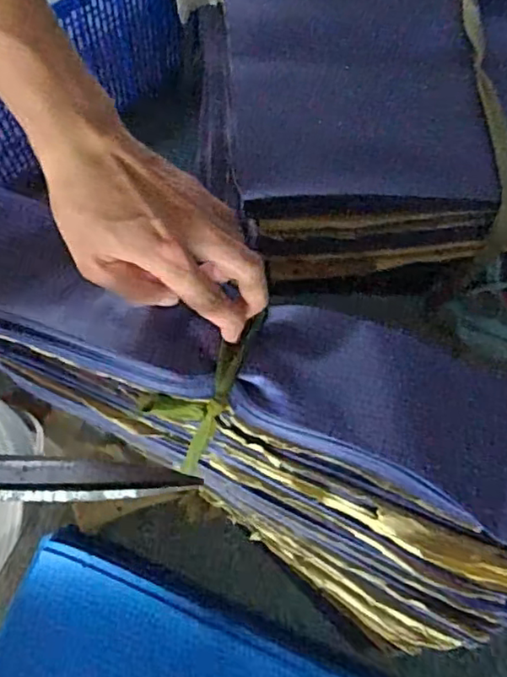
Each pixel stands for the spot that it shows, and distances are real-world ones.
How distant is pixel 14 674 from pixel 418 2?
0.65 meters

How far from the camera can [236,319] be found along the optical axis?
385 millimetres

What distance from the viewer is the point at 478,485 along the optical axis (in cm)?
36.9

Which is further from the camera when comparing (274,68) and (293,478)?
(274,68)

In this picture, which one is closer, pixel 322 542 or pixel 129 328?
pixel 129 328

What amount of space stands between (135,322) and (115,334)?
0.60 inches

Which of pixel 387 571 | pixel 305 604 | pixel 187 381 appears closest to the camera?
pixel 187 381

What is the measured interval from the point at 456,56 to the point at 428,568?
42.5 centimetres

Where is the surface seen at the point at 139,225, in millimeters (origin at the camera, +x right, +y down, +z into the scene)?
(-65, -65, 337)

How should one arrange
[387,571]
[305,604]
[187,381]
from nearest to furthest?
[187,381], [387,571], [305,604]

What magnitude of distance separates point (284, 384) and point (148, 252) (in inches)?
4.65

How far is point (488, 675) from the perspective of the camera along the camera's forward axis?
19.43 inches

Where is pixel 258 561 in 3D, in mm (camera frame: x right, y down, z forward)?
(3, 174, 514)

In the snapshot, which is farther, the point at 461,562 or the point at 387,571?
the point at 387,571

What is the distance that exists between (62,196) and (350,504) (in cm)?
25.6

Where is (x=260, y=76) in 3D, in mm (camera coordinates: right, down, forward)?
(7, -248, 541)

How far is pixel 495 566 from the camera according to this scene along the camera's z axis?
0.39m

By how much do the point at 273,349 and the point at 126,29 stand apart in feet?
4.02

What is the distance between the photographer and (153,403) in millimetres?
385

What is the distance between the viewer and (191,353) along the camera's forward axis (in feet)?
1.27

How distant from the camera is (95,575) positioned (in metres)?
0.47

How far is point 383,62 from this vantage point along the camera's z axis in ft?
1.75

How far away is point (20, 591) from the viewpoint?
1.533 feet
